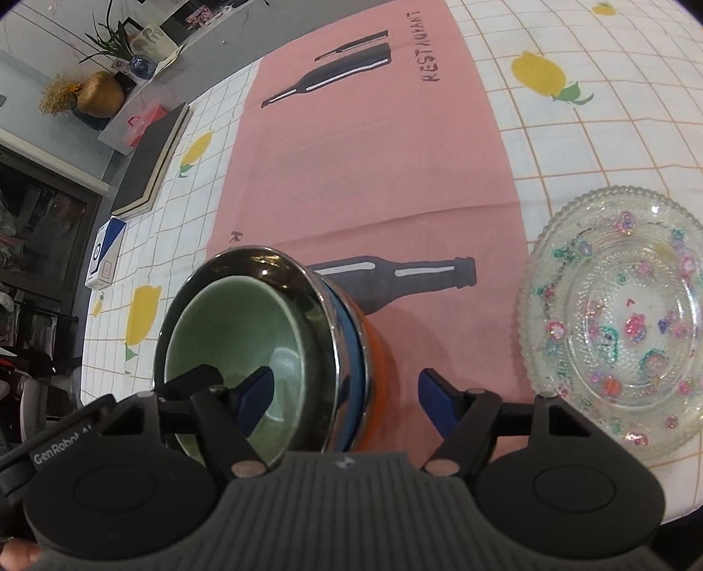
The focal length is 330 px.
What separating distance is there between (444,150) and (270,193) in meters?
0.166

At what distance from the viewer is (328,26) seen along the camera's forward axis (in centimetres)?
36.4

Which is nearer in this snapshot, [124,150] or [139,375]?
[139,375]

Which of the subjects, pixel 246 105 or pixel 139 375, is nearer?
pixel 139 375

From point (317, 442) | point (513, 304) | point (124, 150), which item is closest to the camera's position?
point (317, 442)

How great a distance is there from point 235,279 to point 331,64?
0.320 meters

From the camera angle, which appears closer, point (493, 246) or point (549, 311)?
point (549, 311)

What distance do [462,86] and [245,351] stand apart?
269 millimetres

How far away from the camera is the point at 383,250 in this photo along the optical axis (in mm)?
229

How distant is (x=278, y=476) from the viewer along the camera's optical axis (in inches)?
2.07

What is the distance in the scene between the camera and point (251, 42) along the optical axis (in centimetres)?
115.9

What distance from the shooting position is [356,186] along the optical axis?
0.835 feet

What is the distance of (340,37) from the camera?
0.337m

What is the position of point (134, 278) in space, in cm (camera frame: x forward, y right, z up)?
(39.9, -30.1, 2.6)

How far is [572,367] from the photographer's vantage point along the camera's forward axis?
0.447ft

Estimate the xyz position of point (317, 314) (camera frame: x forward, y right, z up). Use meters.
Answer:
(0.129, -0.011, -0.007)

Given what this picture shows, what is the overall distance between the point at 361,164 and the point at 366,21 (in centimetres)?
26.8

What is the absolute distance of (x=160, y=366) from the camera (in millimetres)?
169

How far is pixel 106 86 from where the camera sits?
133.3 cm

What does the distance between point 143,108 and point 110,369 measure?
187.3 cm

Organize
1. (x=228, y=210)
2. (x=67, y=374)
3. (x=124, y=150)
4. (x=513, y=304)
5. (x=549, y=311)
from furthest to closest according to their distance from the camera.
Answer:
(x=124, y=150) > (x=67, y=374) > (x=228, y=210) > (x=513, y=304) > (x=549, y=311)

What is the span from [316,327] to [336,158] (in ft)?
0.646

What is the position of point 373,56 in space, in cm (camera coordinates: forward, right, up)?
(29.4, 3.0, 26.5)
